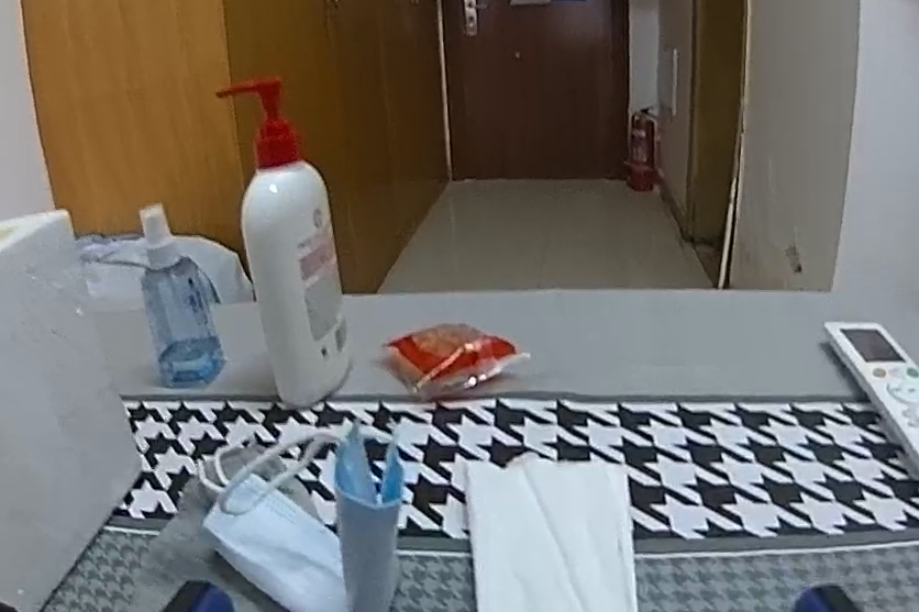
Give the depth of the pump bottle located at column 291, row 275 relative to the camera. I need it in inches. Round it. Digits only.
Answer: 14
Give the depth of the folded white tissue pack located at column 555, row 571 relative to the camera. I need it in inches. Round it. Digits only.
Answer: 10
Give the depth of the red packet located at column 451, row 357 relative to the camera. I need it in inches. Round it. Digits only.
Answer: 16
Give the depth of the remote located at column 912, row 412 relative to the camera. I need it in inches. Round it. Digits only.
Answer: 13
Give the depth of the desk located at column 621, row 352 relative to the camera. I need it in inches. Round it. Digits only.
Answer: 18
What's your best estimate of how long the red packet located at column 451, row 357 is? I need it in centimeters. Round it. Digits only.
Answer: 8
